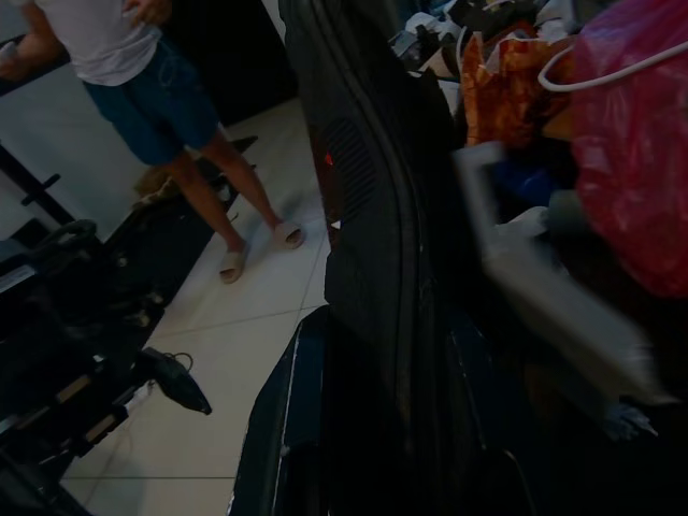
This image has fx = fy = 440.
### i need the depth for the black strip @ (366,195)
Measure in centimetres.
I'd estimate 10.3 cm.

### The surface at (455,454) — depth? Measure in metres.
0.068 m, roughly.

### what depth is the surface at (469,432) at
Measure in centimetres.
It's about 6.5 cm away.

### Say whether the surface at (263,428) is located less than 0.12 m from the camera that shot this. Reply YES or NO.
YES.

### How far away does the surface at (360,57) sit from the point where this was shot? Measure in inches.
The depth is 4.3 in.

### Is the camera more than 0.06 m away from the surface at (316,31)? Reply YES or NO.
YES.

